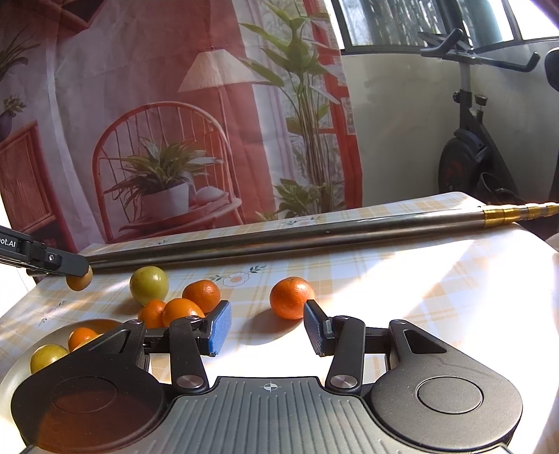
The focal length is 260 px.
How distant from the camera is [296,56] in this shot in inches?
27.68

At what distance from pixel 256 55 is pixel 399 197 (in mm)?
995

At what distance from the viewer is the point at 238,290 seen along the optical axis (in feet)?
0.905

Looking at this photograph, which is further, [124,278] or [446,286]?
[124,278]

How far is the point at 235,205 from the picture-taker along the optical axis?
79.6 cm

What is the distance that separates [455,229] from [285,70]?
2.371ft

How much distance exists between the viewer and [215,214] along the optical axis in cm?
77.2

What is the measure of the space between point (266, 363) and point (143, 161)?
2.134 feet

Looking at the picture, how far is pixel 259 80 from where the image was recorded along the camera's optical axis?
0.689 m

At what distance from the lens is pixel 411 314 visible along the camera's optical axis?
184 millimetres

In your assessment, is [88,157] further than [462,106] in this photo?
No

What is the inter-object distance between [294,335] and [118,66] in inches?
30.46

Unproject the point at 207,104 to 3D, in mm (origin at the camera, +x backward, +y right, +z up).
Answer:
(-654, -170, 398)

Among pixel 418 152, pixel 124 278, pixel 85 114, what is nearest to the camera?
pixel 124 278

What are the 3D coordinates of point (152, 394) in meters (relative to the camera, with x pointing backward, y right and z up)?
(-0.050, -0.027, -0.036)

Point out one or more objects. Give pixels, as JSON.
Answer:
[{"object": "yellow-green fruit", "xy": [47, 357]}]

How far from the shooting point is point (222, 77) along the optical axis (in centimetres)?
64.0

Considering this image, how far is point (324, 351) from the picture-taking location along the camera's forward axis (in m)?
0.093
